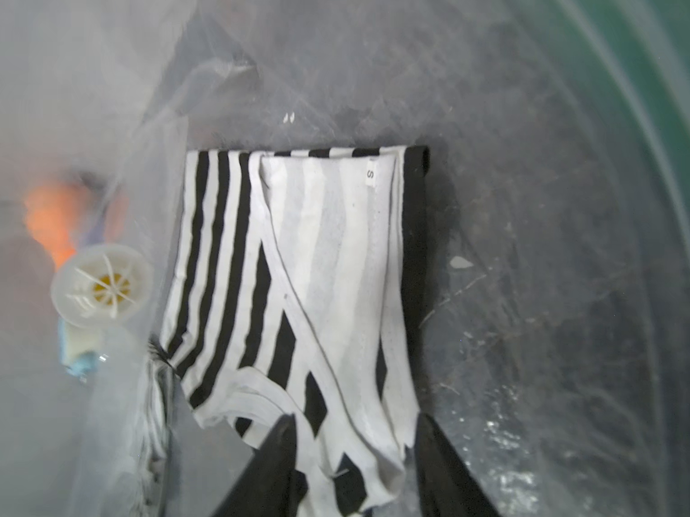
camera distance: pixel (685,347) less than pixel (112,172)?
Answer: Yes
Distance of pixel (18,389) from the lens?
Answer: 56.5 centimeters
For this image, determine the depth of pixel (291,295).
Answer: 17.9 centimeters
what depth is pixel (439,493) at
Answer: 7.3 centimeters
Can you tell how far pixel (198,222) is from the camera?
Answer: 26.8 centimeters
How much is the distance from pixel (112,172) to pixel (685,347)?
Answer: 73.7 centimeters
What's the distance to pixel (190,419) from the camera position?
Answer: 30.1 centimeters
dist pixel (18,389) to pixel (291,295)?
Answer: 68.7 centimeters
